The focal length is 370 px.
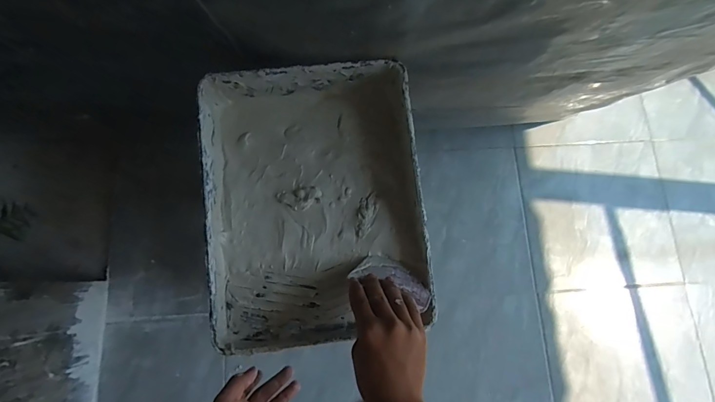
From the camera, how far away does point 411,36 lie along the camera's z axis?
0.407 metres

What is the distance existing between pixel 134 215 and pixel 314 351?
1.884 feet

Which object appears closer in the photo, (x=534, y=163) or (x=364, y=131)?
(x=364, y=131)

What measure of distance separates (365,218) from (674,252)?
0.968m

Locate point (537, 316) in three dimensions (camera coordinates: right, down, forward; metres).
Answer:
(0.453, 0.291, 0.939)

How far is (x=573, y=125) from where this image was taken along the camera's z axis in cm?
102.7

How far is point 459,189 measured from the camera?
3.259 ft

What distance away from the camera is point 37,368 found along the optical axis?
72.0 cm

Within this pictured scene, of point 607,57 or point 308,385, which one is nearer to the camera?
point 607,57

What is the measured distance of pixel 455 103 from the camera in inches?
25.96

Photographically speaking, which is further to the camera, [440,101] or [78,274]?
[78,274]

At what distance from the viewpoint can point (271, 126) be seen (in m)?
0.535

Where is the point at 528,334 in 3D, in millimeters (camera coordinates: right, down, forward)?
(428, 335, 931)

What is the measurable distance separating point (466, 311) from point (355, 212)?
1.874ft

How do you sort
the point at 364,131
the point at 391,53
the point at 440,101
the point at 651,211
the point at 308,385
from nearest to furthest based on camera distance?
the point at 391,53 → the point at 364,131 → the point at 440,101 → the point at 308,385 → the point at 651,211

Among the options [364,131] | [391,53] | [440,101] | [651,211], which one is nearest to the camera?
[391,53]

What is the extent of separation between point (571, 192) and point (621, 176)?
0.481 feet

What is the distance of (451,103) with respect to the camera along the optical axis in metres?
0.661

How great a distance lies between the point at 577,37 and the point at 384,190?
0.284 meters

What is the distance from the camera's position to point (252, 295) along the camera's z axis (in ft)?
1.586

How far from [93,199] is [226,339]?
0.712 metres

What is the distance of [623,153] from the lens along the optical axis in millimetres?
1033

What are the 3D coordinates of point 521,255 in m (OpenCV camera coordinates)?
(0.427, 0.143, 0.972)
